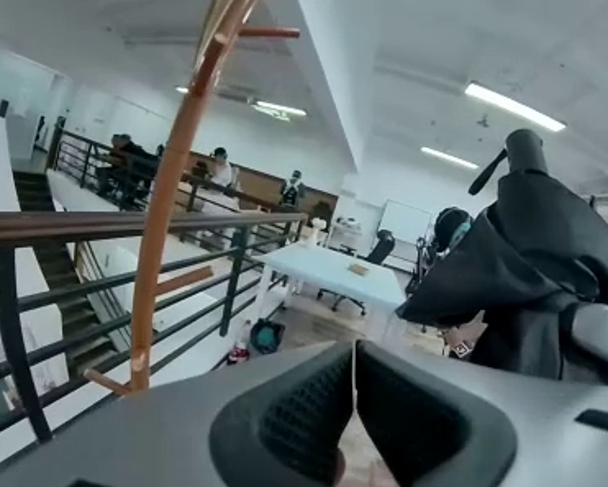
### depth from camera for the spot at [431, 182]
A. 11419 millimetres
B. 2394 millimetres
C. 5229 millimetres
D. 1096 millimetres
C

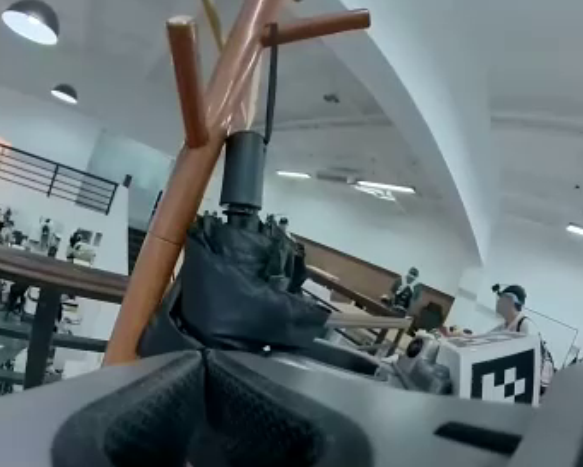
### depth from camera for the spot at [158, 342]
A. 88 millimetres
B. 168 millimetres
B

